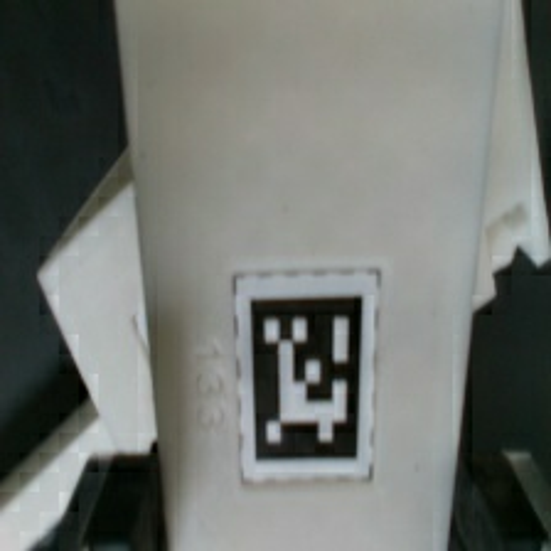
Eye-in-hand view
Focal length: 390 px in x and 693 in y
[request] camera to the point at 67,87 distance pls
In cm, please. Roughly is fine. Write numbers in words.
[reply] twenty-two centimetres
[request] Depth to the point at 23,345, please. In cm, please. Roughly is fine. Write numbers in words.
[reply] twenty-five centimetres
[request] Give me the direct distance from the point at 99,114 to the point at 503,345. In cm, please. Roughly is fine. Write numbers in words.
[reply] twenty-six centimetres
